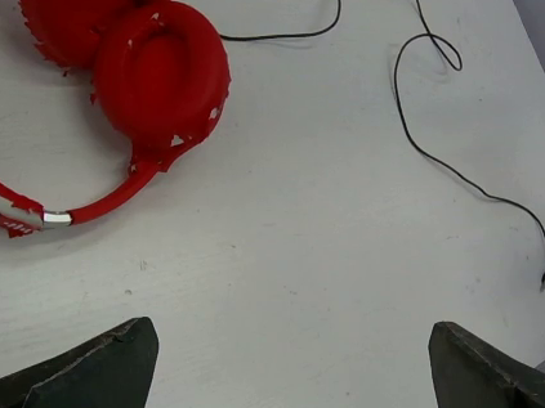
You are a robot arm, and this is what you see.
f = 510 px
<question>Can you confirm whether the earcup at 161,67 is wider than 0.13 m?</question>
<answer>no</answer>
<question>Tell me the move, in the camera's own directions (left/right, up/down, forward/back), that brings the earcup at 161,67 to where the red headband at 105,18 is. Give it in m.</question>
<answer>left 0.032 m, then up 0.027 m, then back 0.006 m</answer>
